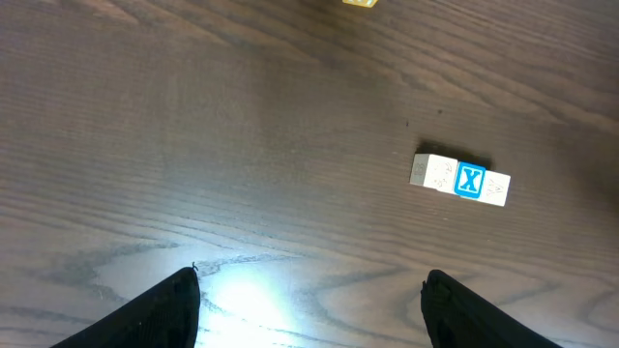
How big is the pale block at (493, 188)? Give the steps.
True size ≈ 2.9 cm
Edges: (490, 203), (498, 173)
Size in the image = √((498 - 490)² + (203 - 173)²) = 31 px
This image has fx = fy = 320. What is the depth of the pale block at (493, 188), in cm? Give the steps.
Depth = focal length × true size / size in the image = 320 × 2.9 / 31 = 29.9 cm
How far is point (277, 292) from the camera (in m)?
0.296
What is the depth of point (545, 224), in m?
0.347
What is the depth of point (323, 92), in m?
0.293
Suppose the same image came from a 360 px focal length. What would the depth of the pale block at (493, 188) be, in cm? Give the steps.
Depth = focal length × true size / size in the image = 360 × 2.9 / 31 = 33.7 cm
